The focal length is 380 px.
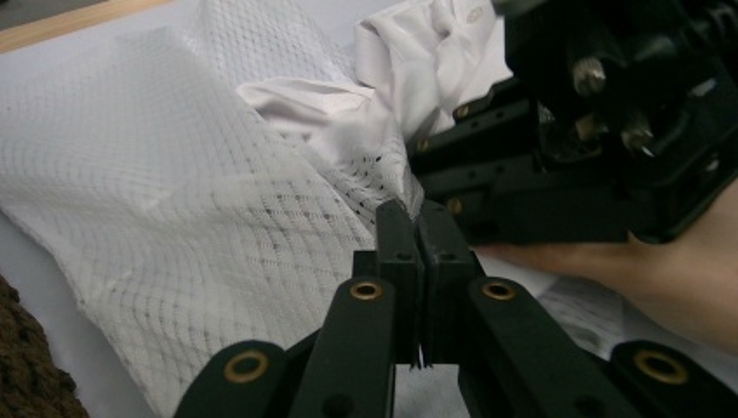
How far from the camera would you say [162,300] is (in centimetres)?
16.2

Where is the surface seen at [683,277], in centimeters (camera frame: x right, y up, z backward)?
(10.1, -2.2, -12.1)

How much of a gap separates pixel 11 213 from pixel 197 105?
0.361 feet

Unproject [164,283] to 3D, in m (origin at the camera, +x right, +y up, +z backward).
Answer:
(-0.092, -0.033, -0.169)

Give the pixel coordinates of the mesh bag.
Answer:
(174, 175)

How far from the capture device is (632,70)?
3.36 inches

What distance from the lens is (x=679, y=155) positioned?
0.096 metres

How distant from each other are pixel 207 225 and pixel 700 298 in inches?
7.58

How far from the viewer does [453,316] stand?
77mm

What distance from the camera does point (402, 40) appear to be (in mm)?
228

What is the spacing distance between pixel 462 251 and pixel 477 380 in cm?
2.5

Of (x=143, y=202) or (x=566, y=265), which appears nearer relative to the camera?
(x=566, y=265)

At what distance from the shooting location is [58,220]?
19.5 centimetres

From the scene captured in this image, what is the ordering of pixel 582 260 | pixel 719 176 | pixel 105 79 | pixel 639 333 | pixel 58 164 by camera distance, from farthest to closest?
pixel 105 79 → pixel 58 164 → pixel 639 333 → pixel 582 260 → pixel 719 176

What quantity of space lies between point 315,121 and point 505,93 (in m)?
0.111

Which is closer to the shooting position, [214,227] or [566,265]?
[566,265]

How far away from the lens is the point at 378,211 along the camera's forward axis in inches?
4.12

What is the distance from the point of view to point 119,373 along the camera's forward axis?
157mm
